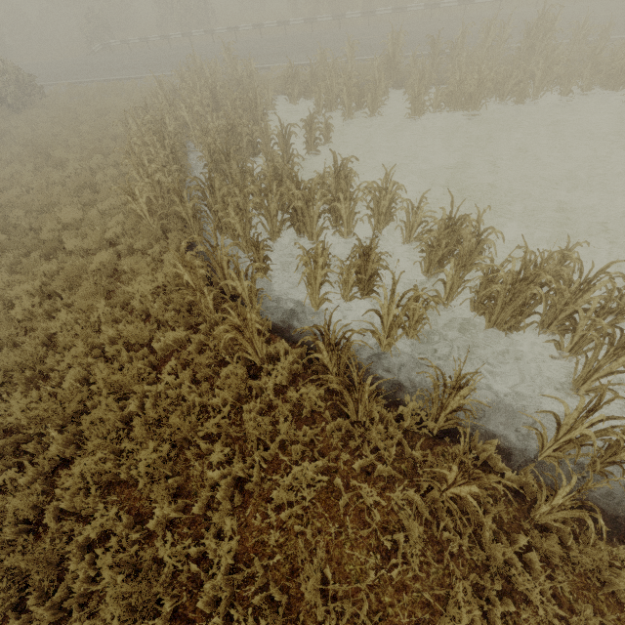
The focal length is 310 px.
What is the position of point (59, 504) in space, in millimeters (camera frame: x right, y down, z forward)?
(-3801, 2878, 4688)

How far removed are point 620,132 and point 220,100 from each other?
14622 millimetres

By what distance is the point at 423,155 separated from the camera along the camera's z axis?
11266 mm

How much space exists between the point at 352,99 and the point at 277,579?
47.3 feet

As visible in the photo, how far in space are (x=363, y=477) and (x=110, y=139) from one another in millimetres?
17151

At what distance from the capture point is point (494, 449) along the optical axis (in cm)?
424

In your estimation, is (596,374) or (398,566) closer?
(398,566)

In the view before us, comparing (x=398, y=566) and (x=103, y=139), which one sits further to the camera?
(x=103, y=139)

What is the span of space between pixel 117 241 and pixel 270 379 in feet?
22.7

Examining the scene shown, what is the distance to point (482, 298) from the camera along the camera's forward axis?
582 centimetres

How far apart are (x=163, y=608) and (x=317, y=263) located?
526cm

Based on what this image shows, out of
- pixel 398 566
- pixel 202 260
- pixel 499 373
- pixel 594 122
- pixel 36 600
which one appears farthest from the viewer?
pixel 594 122

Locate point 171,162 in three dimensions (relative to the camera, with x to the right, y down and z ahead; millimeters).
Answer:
(-4307, -4576, 9539)

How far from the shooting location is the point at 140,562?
165 inches

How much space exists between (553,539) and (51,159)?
17799mm

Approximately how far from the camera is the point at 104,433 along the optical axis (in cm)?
512

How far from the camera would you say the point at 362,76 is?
1470 centimetres

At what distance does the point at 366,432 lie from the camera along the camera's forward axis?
489cm

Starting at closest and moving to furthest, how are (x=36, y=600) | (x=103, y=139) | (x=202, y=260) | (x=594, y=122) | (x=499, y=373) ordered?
(x=36, y=600), (x=499, y=373), (x=202, y=260), (x=594, y=122), (x=103, y=139)

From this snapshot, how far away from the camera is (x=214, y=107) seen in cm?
1312

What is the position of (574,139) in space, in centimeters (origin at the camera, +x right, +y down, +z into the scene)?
(899, -595, 1072)

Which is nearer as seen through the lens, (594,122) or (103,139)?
(594,122)

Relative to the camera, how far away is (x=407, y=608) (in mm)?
3607
